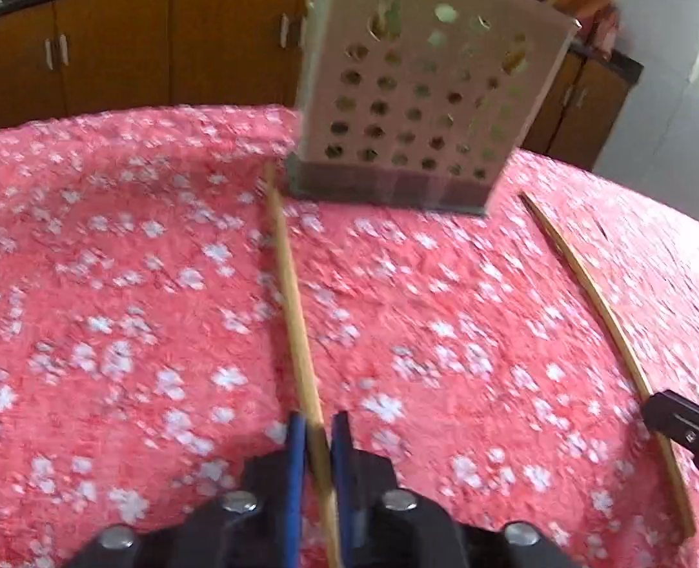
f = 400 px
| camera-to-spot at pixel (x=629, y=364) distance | 7.3 inches |
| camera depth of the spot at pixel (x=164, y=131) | 10.1 inches |
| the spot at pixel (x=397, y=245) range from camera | 8.3 inches |
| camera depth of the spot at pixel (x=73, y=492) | 3.6 inches |
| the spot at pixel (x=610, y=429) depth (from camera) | 6.0 inches |
